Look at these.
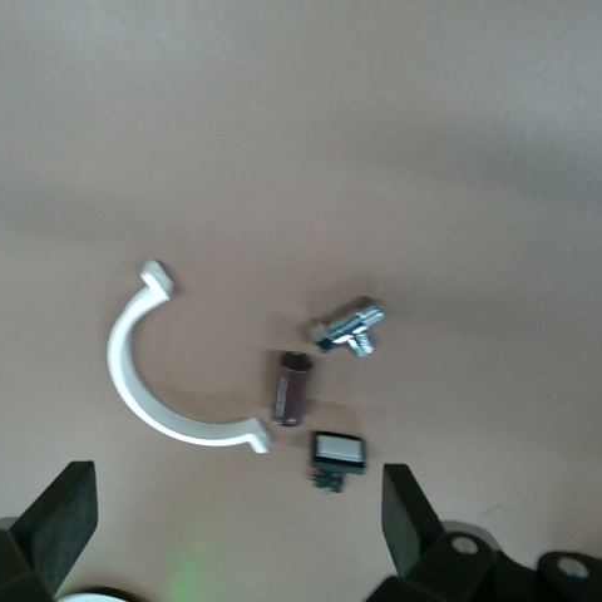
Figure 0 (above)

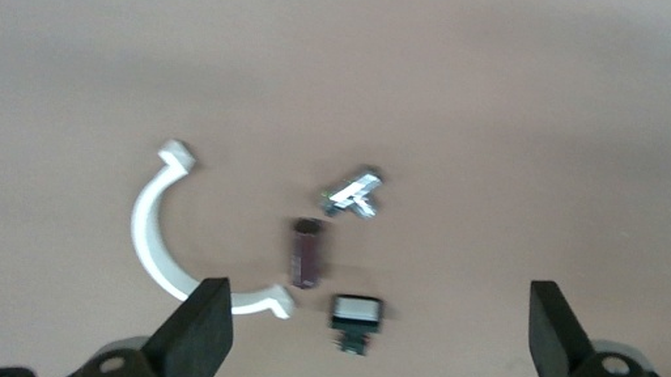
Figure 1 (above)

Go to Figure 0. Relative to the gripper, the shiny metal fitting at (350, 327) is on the right.
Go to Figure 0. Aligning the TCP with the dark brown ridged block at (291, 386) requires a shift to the right.
